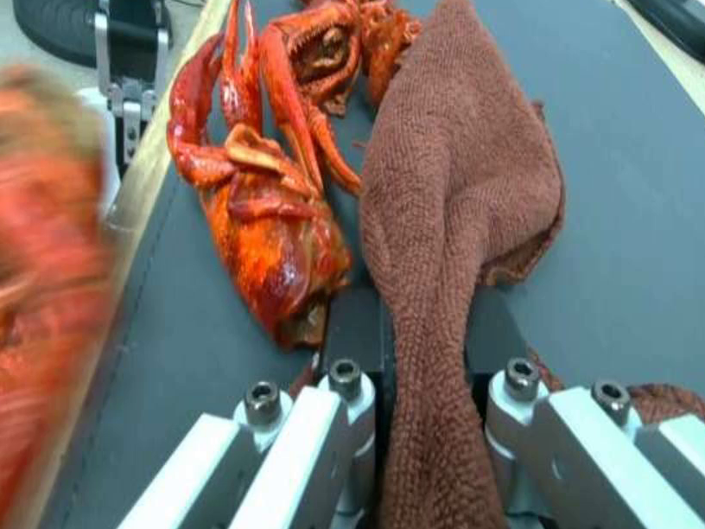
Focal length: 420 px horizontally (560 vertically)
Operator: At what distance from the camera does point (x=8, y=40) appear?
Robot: 1.204 meters.
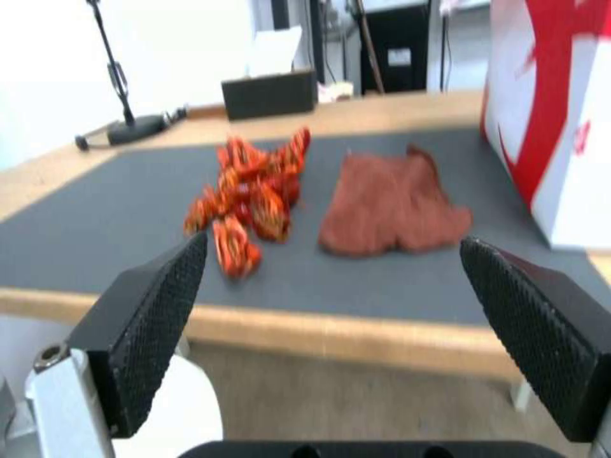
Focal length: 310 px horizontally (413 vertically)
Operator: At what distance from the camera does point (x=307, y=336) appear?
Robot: 0.260 meters.
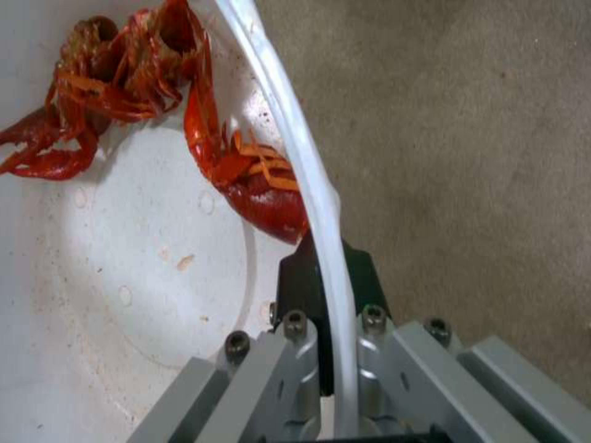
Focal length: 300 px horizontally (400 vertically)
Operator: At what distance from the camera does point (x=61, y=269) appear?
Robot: 0.205 meters.
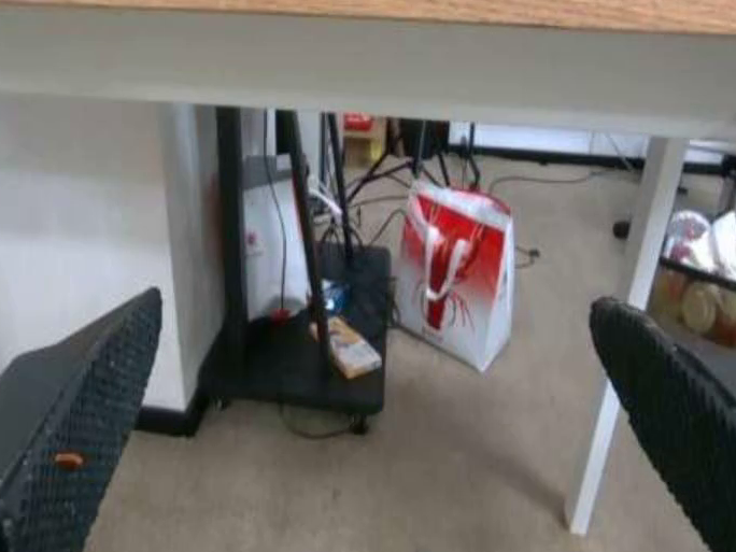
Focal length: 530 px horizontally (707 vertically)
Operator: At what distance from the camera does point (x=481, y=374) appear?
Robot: 1.362 meters.
